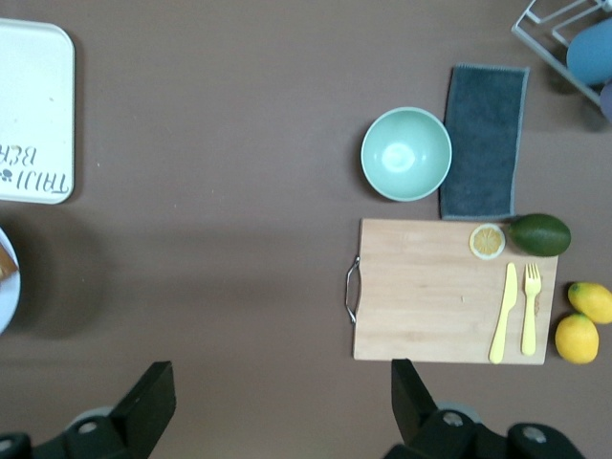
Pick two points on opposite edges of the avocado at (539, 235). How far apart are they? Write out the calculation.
Physical span ≈ 6.3 cm
Opposite edges: (539, 213), (539, 255)
Span in the image = 255 − 213 = 42 px
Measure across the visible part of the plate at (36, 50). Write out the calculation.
Physical span ≈ 26.9 cm
Opposite edges: (37, 22), (37, 202)
Span in the image = 202 − 22 = 180 px
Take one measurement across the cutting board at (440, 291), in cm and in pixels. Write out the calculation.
Physical span ≈ 32.1 cm
Opposite edges: (361, 289), (552, 294)
Span in the image = √((552 − 361)² + (294 − 289)²) = 191 px
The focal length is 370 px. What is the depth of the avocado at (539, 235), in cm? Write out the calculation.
Distance = focal length × physical span ÷ span in the image = 370 × 6.3 ÷ 42 = 55.5 cm
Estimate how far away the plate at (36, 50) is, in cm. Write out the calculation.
Distance = focal length × physical span ÷ span in the image = 370 × 26.9 ÷ 180 = 55.3 cm
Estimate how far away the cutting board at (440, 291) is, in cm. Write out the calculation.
Distance = focal length × physical span ÷ span in the image = 370 × 32.1 ÷ 191 = 62.2 cm
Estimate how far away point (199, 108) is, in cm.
57.1
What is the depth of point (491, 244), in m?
0.59
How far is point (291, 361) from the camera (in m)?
0.62
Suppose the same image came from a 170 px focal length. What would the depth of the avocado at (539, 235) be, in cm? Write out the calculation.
Distance = focal length × physical span ÷ span in the image = 170 × 6.3 ÷ 42 = 25.5 cm
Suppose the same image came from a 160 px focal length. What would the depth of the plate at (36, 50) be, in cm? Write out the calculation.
Distance = focal length × physical span ÷ span in the image = 160 × 26.9 ÷ 180 = 23.9 cm
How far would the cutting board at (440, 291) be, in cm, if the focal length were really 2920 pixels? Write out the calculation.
Distance = focal length × physical span ÷ span in the image = 2920 × 32.1 ÷ 191 = 490.7 cm
